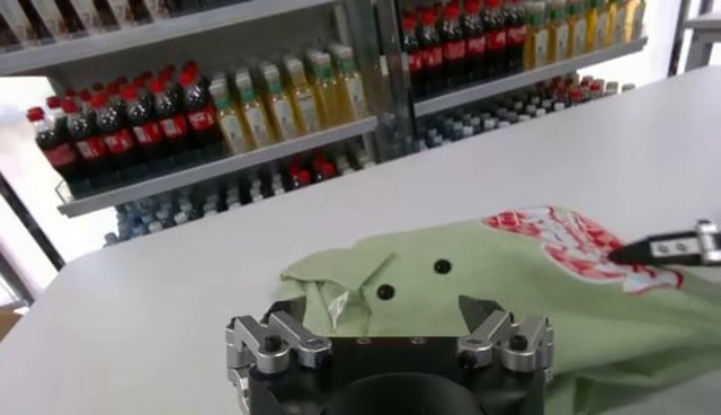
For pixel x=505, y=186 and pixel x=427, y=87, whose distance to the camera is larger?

Pixel x=427, y=87.

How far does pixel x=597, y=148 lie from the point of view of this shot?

0.501 metres.

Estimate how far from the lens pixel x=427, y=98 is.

1.124 metres.

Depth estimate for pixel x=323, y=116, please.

1.082 metres.

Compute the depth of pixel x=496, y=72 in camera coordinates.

1.171 metres.

